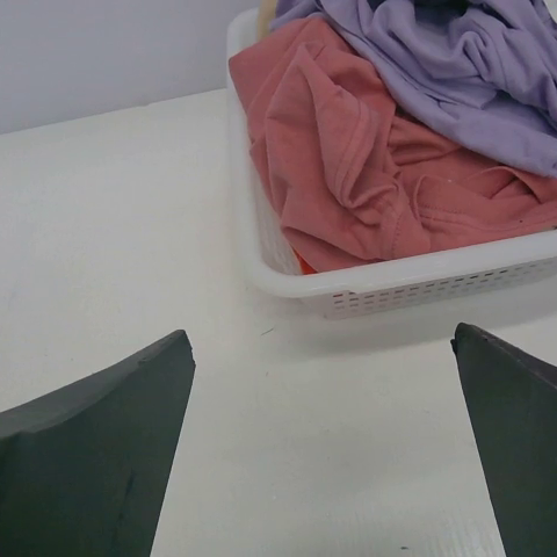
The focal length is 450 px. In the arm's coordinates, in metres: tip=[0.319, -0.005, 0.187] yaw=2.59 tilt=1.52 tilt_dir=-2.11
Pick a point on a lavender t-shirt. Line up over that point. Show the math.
Lavender t-shirt: pixel (478, 70)
Where the gripper would land: (357, 471)
Error right in the image ≈ 0.093 m
Error up in the image ≈ 0.202 m
Image right, in the arm's axes = (cos(yaw), sin(yaw)) = (cos(2.59), sin(2.59)) = (-0.852, 0.524)
Image up, in the arm's axes = (-sin(yaw), cos(yaw)) = (-0.524, -0.852)
Move = error right × image right + error up × image up = 0.093 × (-0.852, 0.524) + 0.202 × (-0.524, -0.852) = (-0.185, -0.123) m
Target = tip + move = (0.319, -0.005) + (-0.185, -0.123) = (0.134, -0.128) m
Distance to move = √((-0.185)² + (-0.123)²) = 0.222 m
Lined up already (within 0.02 m)? 0.222 ≥ 0.02, so no
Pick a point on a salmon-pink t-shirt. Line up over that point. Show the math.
Salmon-pink t-shirt: pixel (349, 163)
Where the gripper would land: (357, 471)
Error right in the image ≈ 0.009 m
Error up in the image ≈ 0.134 m
Image right, in the arm's axes = (cos(yaw), sin(yaw)) = (cos(2.59), sin(2.59)) = (-0.852, 0.524)
Image up, in the arm's axes = (-sin(yaw), cos(yaw)) = (-0.524, -0.852)
Move = error right × image right + error up × image up = 0.009 × (-0.852, 0.524) + 0.134 × (-0.524, -0.852) = (-0.078, -0.109) m
Target = tip + move = (0.319, -0.005) + (-0.078, -0.109) = (0.241, -0.114) m
Distance to move = √((-0.078)² + (-0.109)²) = 0.134 m
Lined up already (within 0.02 m)? 0.134 ≥ 0.02, so no
